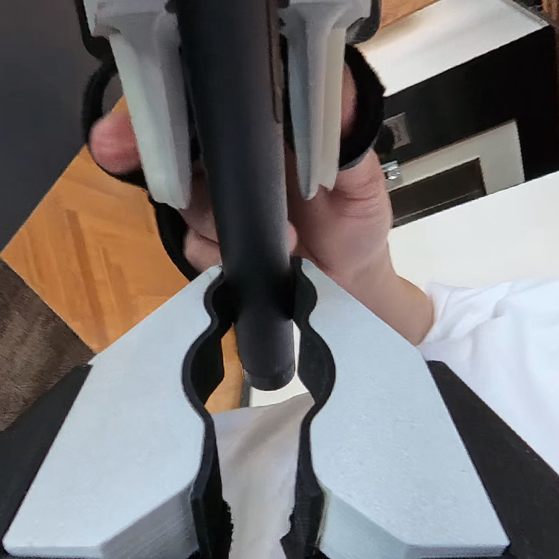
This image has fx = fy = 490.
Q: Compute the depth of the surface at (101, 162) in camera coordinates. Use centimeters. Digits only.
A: 15.1
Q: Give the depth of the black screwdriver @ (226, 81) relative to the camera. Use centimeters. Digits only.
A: 8.5
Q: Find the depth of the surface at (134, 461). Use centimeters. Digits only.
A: 7.3
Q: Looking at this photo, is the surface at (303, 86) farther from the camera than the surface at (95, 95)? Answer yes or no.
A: No
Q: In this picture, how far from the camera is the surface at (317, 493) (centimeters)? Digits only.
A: 6.9
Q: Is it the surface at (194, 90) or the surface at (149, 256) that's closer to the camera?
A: surface at (194, 90)
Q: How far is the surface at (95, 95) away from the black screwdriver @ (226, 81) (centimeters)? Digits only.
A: 8.8
